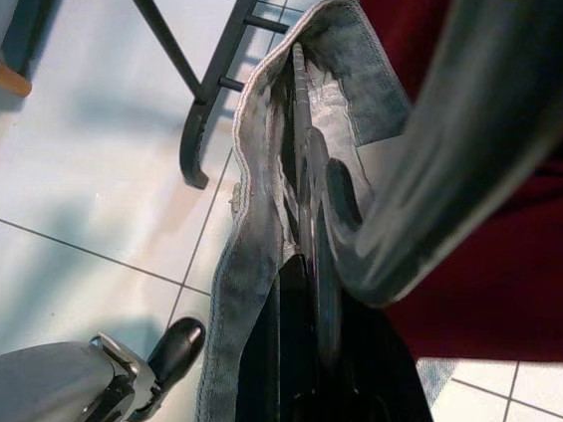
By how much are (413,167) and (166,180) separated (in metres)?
0.683

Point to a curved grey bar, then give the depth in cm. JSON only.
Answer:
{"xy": [459, 157], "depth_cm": 6.0}

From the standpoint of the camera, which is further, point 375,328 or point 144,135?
point 144,135

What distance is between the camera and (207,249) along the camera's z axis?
0.686 m

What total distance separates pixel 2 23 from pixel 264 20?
1.386 ft

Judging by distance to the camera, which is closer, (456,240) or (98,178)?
(456,240)

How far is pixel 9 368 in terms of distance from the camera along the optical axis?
0.963ft

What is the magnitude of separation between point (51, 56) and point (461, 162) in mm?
916

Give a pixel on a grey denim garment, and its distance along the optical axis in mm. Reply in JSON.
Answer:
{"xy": [251, 177], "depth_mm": 125}

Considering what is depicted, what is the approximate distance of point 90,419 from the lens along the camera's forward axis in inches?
14.06

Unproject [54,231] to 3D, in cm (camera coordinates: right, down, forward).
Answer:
(-41.1, 3.7, 71.1)

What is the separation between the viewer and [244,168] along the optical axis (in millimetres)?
126

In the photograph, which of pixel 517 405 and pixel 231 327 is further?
pixel 517 405

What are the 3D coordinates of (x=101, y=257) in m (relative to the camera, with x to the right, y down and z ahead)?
(-0.319, 0.082, 0.696)

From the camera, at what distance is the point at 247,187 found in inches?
4.81

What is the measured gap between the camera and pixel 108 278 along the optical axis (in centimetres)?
69.0

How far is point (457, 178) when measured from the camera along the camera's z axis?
6.1 centimetres

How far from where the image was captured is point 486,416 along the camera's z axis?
62.7cm

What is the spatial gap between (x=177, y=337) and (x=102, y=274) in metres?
0.180
